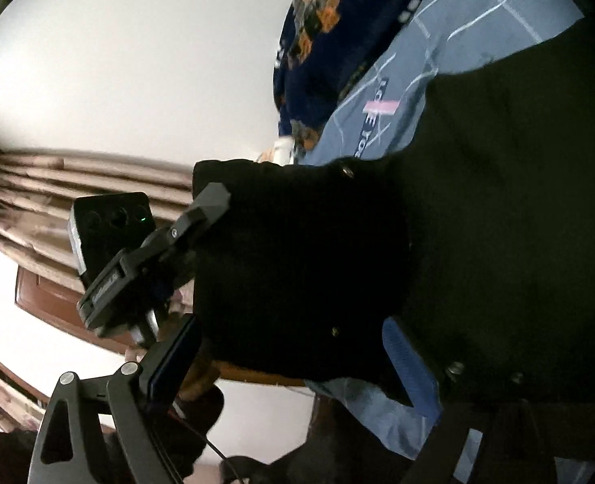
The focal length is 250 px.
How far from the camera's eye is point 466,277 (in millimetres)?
120

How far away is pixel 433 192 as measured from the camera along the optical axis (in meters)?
0.156

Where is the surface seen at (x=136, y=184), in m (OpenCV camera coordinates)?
(-0.772, -0.281, 0.997)

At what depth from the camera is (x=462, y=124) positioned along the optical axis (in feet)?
0.414

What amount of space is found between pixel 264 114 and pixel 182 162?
1.868 ft

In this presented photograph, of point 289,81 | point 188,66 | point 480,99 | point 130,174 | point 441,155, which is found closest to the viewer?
point 480,99

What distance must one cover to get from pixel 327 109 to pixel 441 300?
0.421m

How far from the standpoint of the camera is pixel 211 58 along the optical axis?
20.49 inches

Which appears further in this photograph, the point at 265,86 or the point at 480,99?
the point at 265,86

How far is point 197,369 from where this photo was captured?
0.188m

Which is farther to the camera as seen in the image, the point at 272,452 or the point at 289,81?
the point at 272,452

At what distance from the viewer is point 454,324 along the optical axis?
0.393ft

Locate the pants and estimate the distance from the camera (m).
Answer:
(474, 216), 0.121 m

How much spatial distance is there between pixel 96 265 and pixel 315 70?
1.421ft

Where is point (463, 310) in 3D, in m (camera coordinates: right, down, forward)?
(0.096, 0.038, 0.116)

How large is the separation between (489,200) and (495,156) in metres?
0.027

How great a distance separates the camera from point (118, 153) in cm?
100.5

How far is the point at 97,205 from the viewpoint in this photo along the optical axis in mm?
166
